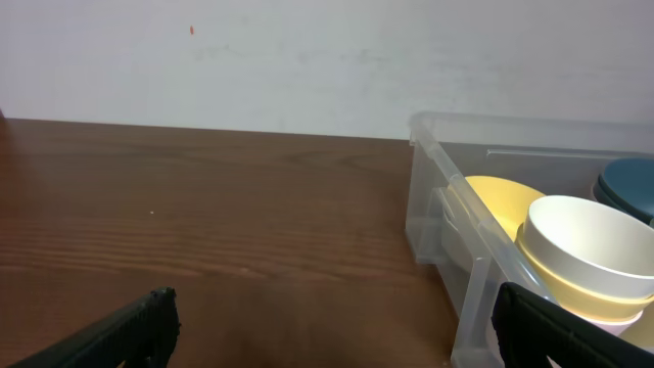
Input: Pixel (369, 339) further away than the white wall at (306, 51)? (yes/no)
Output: no
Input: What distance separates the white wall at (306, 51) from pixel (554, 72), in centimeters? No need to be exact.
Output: 43 centimeters
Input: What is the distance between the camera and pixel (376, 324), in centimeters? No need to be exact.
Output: 28 centimeters
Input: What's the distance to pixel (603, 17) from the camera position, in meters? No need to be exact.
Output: 0.52 meters
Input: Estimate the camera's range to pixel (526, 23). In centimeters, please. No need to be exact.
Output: 52 centimeters
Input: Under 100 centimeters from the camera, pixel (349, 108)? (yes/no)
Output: yes
